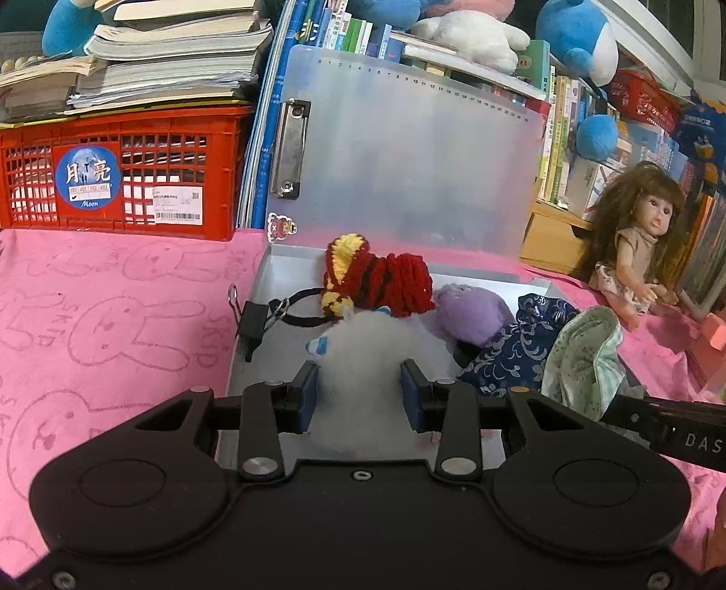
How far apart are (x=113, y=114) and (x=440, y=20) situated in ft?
1.451

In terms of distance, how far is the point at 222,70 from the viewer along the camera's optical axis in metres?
0.252

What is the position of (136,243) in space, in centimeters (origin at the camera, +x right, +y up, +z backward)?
(-24.0, 4.4, -30.2)

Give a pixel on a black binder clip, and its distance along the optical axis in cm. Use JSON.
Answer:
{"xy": [252, 317], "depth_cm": 19.3}

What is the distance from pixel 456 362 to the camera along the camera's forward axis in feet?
0.779

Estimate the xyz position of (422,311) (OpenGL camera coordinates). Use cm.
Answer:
(4.6, -1.9, -25.2)

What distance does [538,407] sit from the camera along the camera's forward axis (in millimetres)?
81

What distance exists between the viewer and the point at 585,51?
33.2 centimetres

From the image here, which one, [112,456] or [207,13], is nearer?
[112,456]

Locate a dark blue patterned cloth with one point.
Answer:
(512, 349)

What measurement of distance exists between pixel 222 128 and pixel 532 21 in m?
0.543

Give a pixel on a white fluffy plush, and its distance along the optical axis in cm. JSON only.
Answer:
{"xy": [363, 354], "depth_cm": 14.7}

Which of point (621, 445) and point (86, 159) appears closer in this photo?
point (621, 445)

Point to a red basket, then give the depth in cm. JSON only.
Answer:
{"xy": [135, 167], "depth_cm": 28.7}

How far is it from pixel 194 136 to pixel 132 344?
0.695 ft

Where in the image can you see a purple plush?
(472, 312)

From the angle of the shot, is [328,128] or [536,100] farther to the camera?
[536,100]

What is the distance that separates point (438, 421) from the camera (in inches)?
3.85

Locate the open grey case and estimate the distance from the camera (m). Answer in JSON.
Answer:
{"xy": [254, 290], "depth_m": 0.227}

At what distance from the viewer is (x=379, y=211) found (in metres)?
0.371

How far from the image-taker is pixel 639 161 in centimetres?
40.5

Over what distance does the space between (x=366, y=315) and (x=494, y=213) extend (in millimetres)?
301

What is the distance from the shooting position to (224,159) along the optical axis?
304mm
